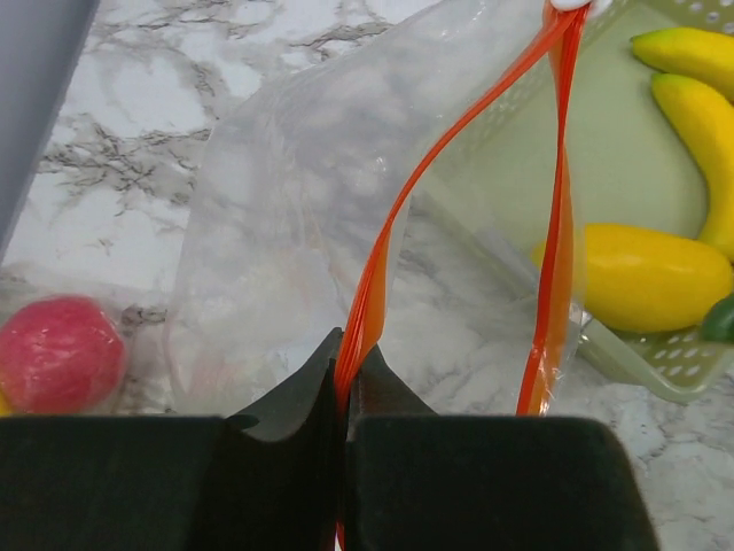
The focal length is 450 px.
<question>what is distance of the spot at (314, 147) to the camera
I need it in centimetres. A rough figure will do.</question>
<answer>around 37 cm</answer>
<question>Is the spot at (594, 23) out past 70 cm from the camera? Answer yes or no.</question>
<answer>no</answer>
<question>Depth of the spot at (303, 40) from the viewer? I need it in centimetres. A rough figure will do.</question>
<answer>around 40 cm</answer>
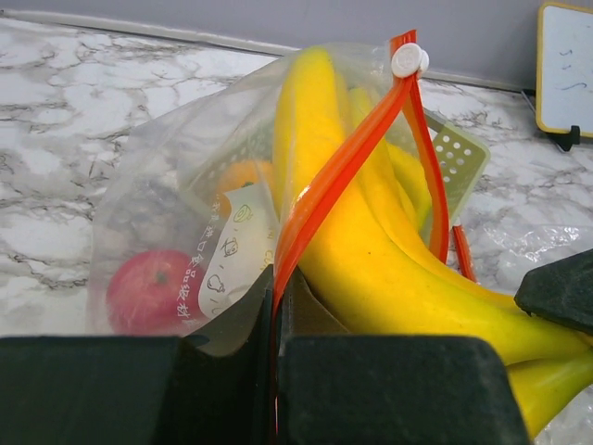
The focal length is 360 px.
<question>what is distance of the spot at (145, 30) to the camera
I need it in centimetres. A rough figure will do.</question>
<answer>around 55 cm</answer>
<question>Is the spot at (383, 171) out past 8 cm from the camera? Answer yes or no.</question>
<answer>yes</answer>
<question>Depth of the spot at (123, 140) from the viewer? I need it in centimetres. A rough figure will do.</question>
<answer>around 42 cm</answer>
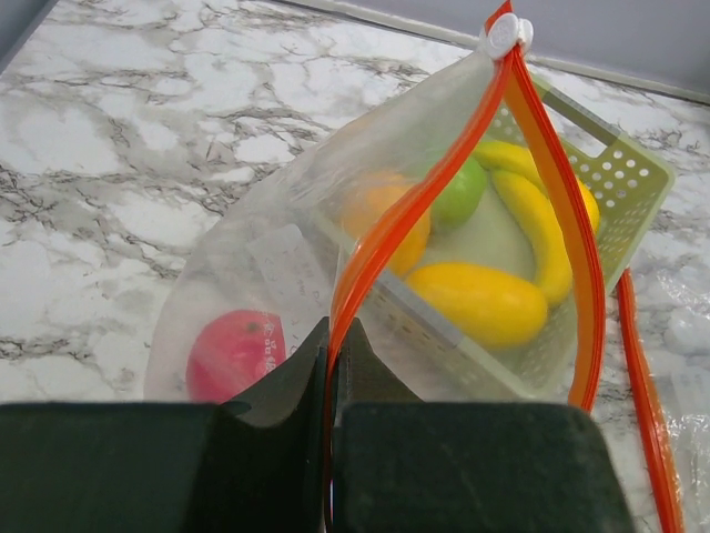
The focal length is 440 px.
<question>what is distance of the spot at (499, 293) to the camera
I need it in centimetres. A rough figure will do.</question>
<answer>around 33 cm</answer>
<question>Is the spot at (421, 340) out past 20 cm from the camera? Answer yes or no.</question>
<answer>yes</answer>
<question>Depth of the spot at (193, 139) from the viewer? I need it in centimetres. A rough figure will do.</question>
<answer>around 42 cm</answer>
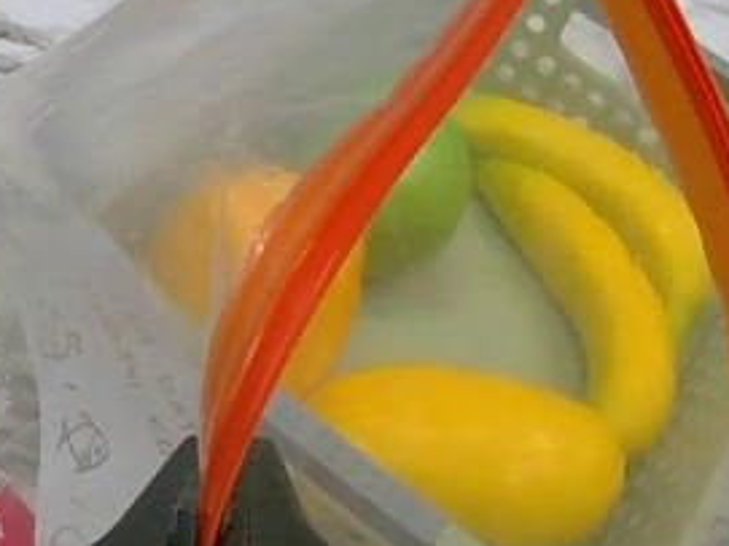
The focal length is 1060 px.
<question>what is distance of the spot at (593, 509) to the camera
I need it in centimetres. A rough figure will do.</question>
<answer>around 36 cm</answer>
<question>Is the spot at (622, 348) out past 50 cm from the camera? Answer yes or no.</question>
<answer>no</answer>
<question>Depth of the spot at (466, 224) from the viewer? I need it in centimetres. A rough figure will do.</question>
<answer>around 48 cm</answer>
